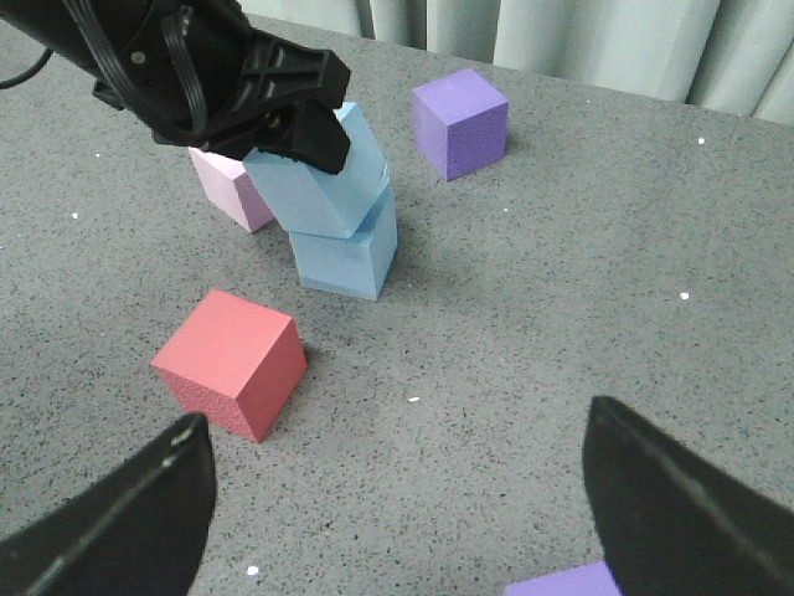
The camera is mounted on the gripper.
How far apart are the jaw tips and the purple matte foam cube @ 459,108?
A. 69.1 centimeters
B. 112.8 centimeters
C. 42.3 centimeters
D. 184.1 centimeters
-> C. 42.3 centimeters
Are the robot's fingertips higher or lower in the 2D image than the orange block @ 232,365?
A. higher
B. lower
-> B. lower
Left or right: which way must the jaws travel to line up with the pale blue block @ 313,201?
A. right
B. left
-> B. left
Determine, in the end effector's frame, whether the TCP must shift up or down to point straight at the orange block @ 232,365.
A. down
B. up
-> A. down
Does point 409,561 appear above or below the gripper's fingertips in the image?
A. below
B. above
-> A. below
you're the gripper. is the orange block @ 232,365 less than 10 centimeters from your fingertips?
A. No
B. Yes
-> A. No
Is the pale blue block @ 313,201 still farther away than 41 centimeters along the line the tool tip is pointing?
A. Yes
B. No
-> B. No
